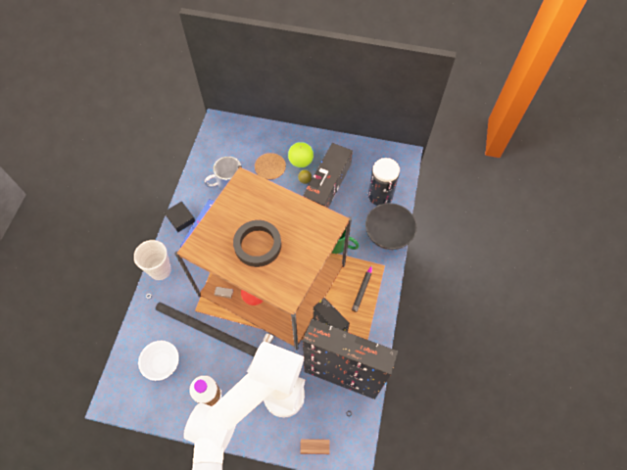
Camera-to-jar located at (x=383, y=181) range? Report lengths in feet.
about 4.8 feet

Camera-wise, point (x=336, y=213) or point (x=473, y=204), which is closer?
point (x=336, y=213)

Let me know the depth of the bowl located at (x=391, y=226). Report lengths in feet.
about 5.0 feet

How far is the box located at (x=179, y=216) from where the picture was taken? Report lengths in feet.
about 5.0 feet

